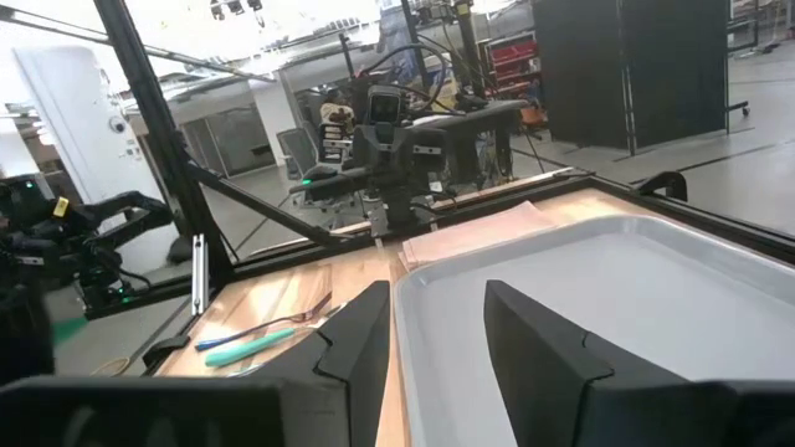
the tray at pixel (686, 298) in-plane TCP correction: 261mm to the right, 141mm down.
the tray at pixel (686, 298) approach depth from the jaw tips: 233mm.
